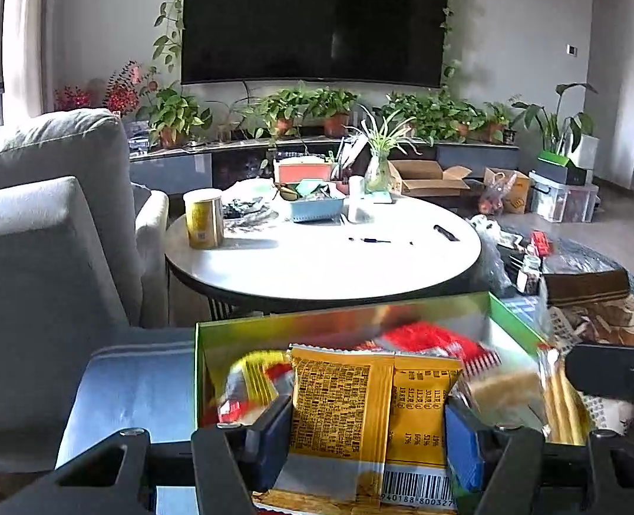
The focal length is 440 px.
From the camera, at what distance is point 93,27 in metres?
1.963

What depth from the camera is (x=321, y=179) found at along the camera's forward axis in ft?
4.156

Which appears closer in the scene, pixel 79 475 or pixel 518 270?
pixel 79 475

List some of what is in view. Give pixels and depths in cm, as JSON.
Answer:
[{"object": "yellow snack packet", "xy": [370, 410], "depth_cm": 13.1}, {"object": "blue striped tablecloth", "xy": [129, 398], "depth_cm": 35.6}, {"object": "green snack box", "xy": [341, 322], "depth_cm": 37.2}, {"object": "round white table", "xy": [323, 257], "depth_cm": 89.2}]

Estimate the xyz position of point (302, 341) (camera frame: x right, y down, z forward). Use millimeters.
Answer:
(-13, 70, 367)

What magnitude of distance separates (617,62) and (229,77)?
340.7cm

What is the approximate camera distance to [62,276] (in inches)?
17.02

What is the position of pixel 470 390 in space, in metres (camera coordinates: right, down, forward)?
(0.105, 0.091, 0.282)

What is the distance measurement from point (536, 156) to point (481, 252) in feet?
7.278

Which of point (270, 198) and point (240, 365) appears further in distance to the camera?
point (270, 198)

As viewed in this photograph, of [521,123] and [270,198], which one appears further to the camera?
[521,123]

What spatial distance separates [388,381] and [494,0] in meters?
3.164

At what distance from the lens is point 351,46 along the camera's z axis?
2.386 meters

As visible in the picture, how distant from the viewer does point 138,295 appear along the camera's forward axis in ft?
2.261

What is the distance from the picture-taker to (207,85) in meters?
2.306

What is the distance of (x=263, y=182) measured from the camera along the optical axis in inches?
48.86

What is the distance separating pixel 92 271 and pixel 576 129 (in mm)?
3093

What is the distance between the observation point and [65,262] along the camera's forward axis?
0.420 meters
